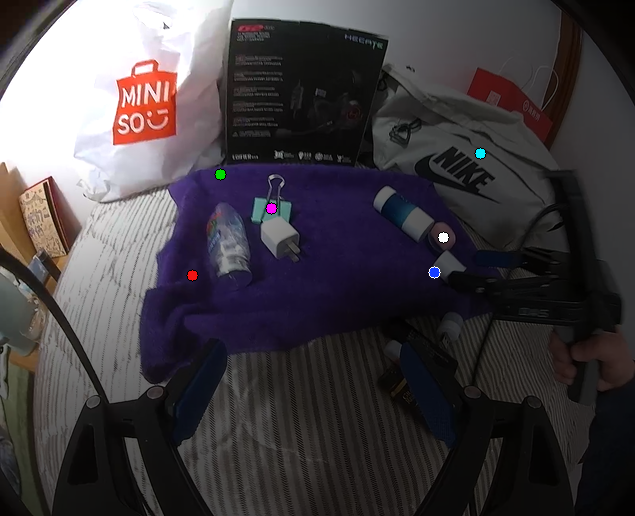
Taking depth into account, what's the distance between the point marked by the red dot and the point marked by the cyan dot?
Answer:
402 millimetres
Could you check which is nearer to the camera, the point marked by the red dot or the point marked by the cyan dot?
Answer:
the point marked by the red dot
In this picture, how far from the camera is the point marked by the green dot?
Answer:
266 millimetres
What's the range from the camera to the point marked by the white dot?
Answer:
256 millimetres
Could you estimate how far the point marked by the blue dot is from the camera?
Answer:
257 millimetres
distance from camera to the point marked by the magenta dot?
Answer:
257 millimetres
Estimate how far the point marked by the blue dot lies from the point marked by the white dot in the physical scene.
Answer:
43 millimetres
